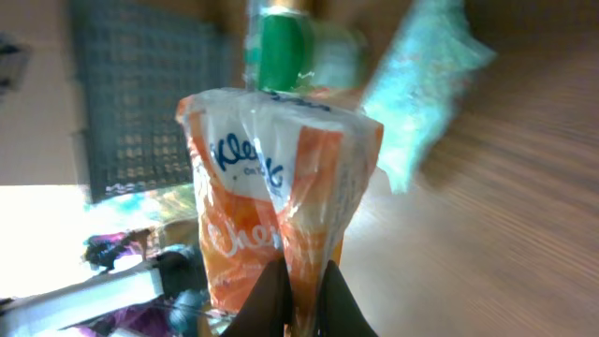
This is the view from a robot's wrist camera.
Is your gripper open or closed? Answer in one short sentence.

It is closed on a packet.

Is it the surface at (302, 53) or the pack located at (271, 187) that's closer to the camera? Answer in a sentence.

The pack located at (271, 187) is closer to the camera.

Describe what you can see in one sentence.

A dark gripper holds an orange and white packet with writing on it, with a grey basket, a green object and a pale blue item blurred in the background over a brown surface.

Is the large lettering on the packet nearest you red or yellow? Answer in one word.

Blue

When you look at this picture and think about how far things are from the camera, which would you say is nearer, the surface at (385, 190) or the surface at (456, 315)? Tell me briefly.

Looks like the surface at (456, 315).

